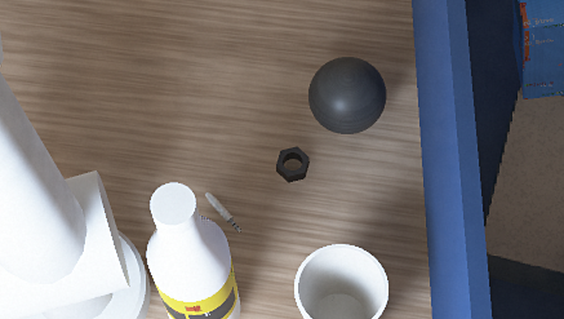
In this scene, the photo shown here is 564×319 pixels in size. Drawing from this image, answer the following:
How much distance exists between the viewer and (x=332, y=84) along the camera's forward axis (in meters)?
0.964

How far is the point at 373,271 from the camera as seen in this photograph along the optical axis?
887 millimetres

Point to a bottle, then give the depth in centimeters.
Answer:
[191, 266], 79.6 centimeters

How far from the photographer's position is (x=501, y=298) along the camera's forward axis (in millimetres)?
947

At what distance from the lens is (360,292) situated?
0.933 metres

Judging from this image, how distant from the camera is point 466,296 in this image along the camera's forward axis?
738 mm

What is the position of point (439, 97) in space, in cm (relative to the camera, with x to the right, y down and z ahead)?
(11.6, -4.6, 86.5)

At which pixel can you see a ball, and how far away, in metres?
[347,96], 0.960 metres

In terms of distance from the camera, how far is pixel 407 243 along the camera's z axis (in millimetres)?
972

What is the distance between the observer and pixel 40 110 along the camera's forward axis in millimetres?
1034

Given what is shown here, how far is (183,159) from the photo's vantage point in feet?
3.314

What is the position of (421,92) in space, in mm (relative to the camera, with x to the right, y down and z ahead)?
(119, -57, 997)
